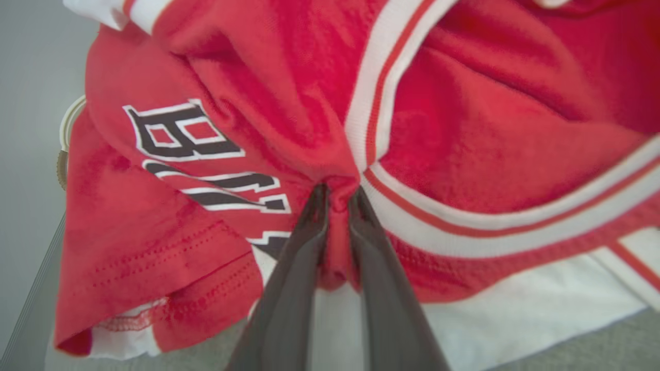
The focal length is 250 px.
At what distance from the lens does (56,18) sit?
349mm
